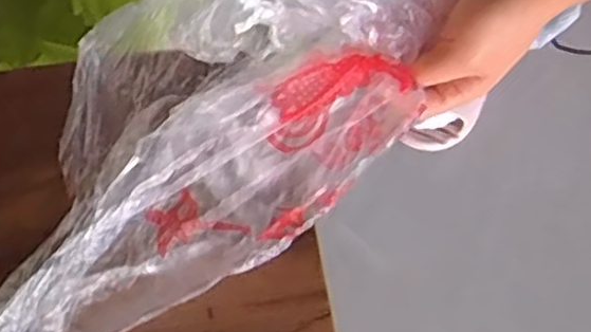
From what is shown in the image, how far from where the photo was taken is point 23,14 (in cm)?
59.7

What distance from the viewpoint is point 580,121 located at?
1016 mm

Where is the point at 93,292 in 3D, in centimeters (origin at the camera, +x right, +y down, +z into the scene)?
(-12.4, 7.8, 44.0)

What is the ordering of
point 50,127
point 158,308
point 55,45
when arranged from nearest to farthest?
point 158,308
point 50,127
point 55,45

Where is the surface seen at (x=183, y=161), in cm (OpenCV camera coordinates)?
(-6.6, -0.3, 42.7)

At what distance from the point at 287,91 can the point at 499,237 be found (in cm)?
59.8

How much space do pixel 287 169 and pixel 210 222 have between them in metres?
0.056

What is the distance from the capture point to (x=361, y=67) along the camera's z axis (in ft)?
1.448

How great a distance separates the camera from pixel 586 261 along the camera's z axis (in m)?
0.963

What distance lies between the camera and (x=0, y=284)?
1.450ft

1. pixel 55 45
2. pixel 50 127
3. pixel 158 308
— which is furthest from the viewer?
pixel 55 45

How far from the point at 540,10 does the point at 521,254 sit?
0.583 metres

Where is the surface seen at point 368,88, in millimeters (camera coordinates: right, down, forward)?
(42, -46, 440)

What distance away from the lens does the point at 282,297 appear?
1.540ft

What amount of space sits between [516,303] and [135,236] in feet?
2.069

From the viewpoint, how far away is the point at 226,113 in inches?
17.04

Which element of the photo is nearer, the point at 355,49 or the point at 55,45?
the point at 355,49

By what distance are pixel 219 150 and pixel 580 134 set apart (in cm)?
71.0

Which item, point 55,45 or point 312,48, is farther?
point 55,45

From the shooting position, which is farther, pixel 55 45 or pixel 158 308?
pixel 55 45

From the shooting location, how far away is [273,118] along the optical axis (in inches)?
17.22

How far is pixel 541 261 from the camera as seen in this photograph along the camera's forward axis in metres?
0.950

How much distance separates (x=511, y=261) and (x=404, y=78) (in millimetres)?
575
